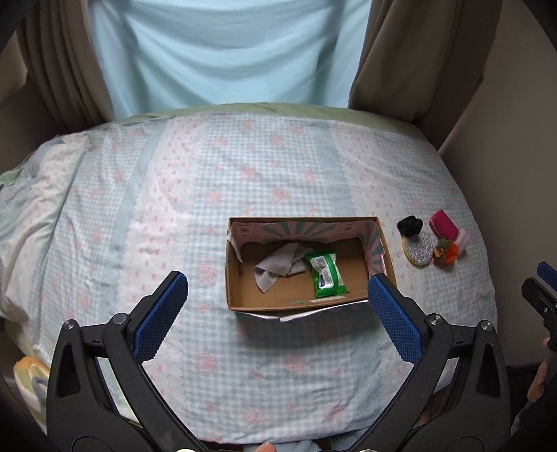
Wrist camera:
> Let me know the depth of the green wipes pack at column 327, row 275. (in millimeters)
Roughly 420mm.
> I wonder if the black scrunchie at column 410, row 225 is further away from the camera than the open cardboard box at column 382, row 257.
Yes.
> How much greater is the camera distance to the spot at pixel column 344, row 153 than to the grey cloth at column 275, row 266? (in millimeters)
Roughly 213mm.
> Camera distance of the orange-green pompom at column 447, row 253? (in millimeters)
Roughly 452mm.
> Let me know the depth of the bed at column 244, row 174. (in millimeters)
Roughly 578mm.
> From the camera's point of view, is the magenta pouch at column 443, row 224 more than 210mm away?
Yes.
